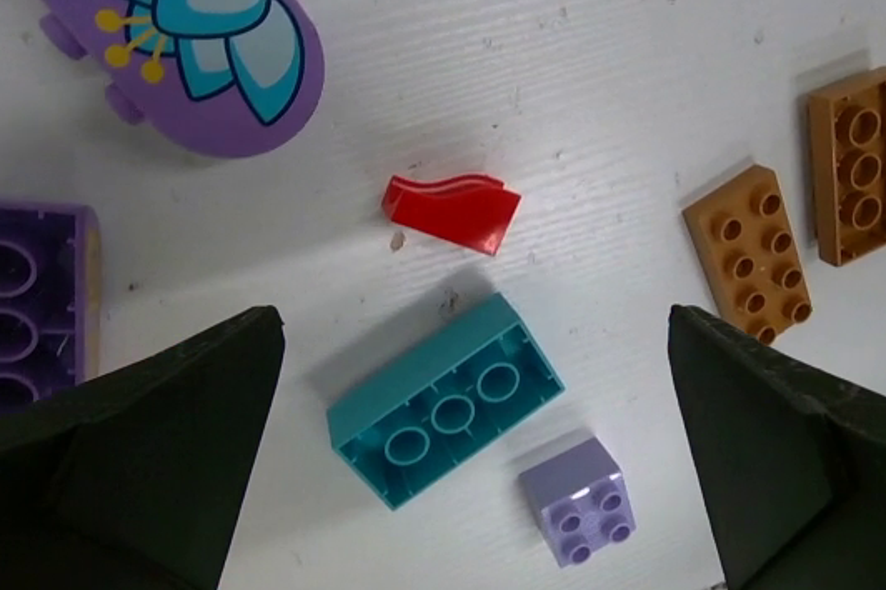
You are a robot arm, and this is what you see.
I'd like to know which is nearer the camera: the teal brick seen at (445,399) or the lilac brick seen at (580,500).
the teal brick

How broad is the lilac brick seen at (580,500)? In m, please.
0.033 m

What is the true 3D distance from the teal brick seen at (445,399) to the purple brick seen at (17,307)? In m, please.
0.106 m

